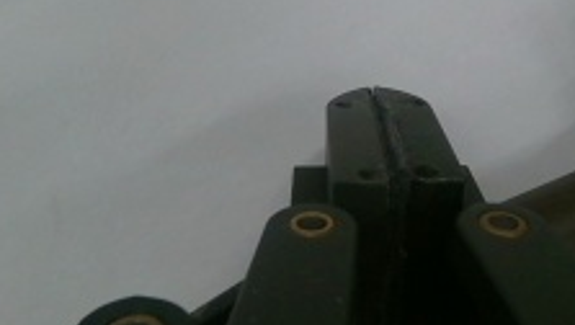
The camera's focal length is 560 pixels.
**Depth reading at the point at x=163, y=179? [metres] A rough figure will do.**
0.12 m

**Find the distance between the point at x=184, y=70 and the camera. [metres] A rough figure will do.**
0.12 m

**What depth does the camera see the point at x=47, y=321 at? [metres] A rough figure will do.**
0.11 m

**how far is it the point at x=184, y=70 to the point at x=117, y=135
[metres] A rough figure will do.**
0.02 m

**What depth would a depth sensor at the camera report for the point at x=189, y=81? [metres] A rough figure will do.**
0.12 m

